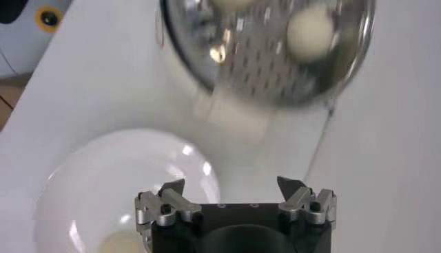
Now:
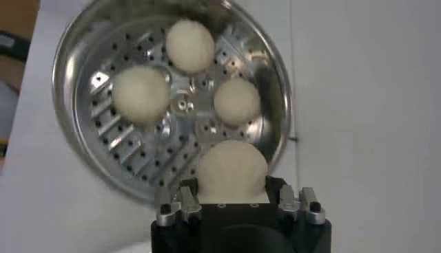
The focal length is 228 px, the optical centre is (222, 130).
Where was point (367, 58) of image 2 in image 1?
out of view
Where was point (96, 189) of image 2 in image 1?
[140, 70]
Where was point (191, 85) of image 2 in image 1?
out of view
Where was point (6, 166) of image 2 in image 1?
[70, 10]
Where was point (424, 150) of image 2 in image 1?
out of view
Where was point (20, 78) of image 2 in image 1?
out of view
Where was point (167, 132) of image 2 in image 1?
[238, 30]
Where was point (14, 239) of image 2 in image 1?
[58, 80]
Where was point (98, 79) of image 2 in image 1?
out of view
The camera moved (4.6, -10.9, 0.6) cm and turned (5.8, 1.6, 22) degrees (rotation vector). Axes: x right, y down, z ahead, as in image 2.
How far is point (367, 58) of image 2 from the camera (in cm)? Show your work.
Same point in image 1: out of view, so can't triangulate
Depth ≈ 45.1 cm
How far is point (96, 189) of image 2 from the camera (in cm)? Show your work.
Same point in image 1: (140, 70)
Lens distortion: small
With the camera's turn undone = (140, 70) rotated by (-5.8, -1.6, -22) degrees = (122, 129)
Parallax in y = 129 − 189 = -60 px
Pixels from centre = 129 − 130 = -1 px
Depth = (focal length × move down − pixels from centre × move ahead) ÷ parallax = (228 × (-10.9) − (-1) × 0.6) ÷ (-60) = (-2485.2 − (-0.6)) ÷ (-60) = -2484.6 ÷ (-60) = 41.4 cm
